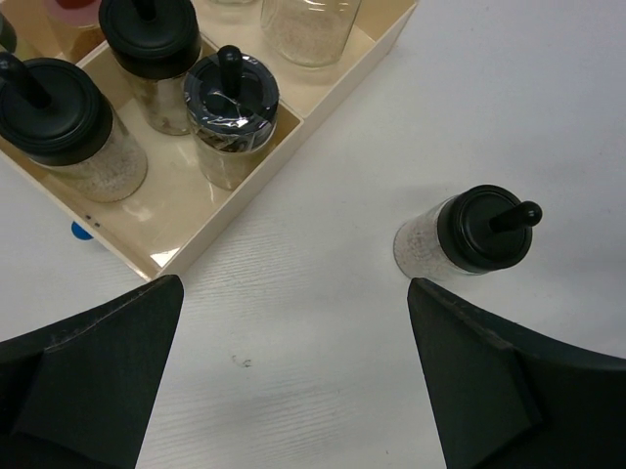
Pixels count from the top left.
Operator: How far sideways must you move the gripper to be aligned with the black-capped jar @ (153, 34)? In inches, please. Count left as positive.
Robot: 3.7
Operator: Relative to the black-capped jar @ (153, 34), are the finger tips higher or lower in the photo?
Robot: lower
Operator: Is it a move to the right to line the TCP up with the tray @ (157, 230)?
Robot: no
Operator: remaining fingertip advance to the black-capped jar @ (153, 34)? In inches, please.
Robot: 6.7
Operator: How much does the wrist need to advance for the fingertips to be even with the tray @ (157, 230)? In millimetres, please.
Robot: 131
